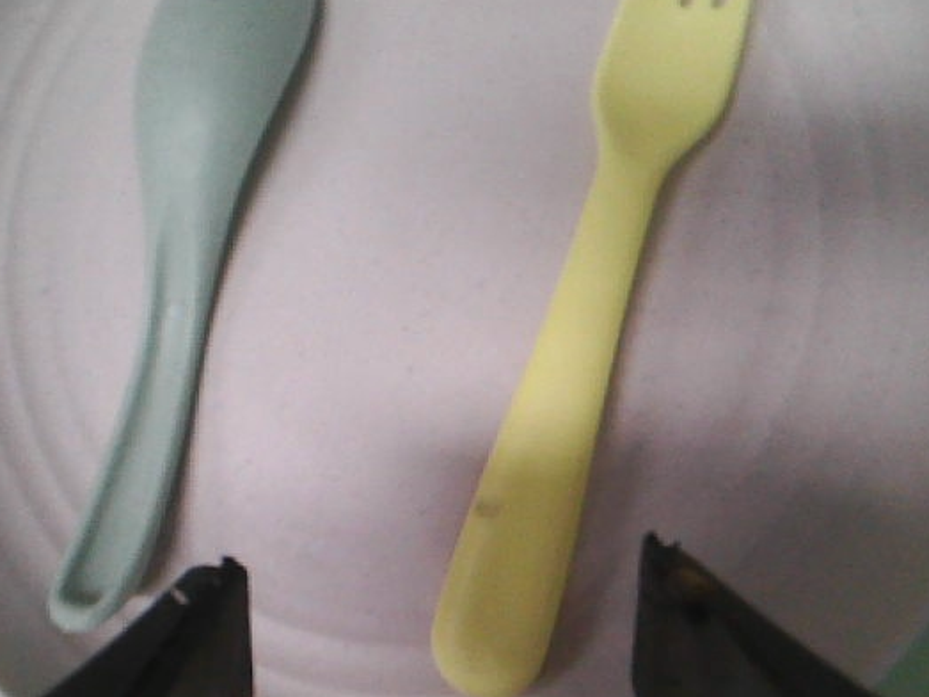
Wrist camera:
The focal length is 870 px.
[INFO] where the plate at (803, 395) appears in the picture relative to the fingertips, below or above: Above
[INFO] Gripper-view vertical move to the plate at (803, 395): Up
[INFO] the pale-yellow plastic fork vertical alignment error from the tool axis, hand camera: 71mm up
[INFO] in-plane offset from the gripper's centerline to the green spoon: 42mm left; 73mm up
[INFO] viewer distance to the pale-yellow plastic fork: 166mm
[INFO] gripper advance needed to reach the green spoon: 86mm
